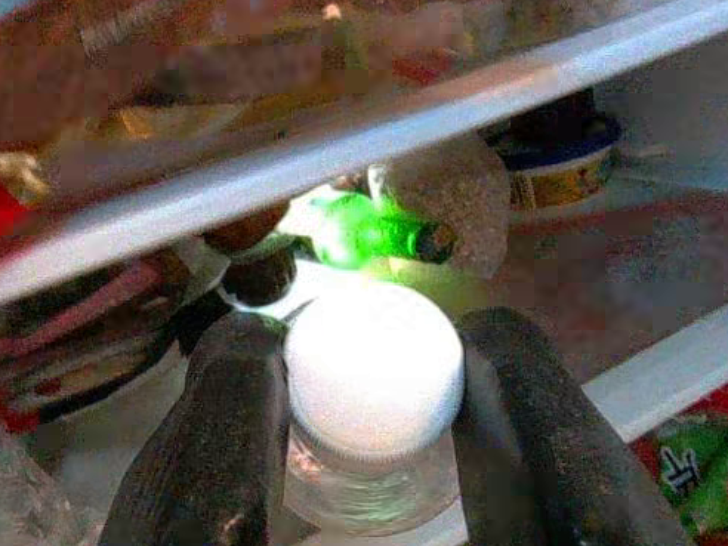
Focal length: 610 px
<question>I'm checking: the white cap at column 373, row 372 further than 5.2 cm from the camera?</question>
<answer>yes</answer>
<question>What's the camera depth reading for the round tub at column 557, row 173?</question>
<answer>~51.6 cm</answer>
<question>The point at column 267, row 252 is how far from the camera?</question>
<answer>~48.3 cm</answer>
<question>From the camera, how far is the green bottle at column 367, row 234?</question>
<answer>~50.2 cm</answer>
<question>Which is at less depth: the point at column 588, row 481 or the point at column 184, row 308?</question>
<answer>the point at column 588, row 481</answer>
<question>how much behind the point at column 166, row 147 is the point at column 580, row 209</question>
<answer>~37.0 cm</answer>
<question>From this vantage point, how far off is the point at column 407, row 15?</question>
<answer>~13.8 cm</answer>
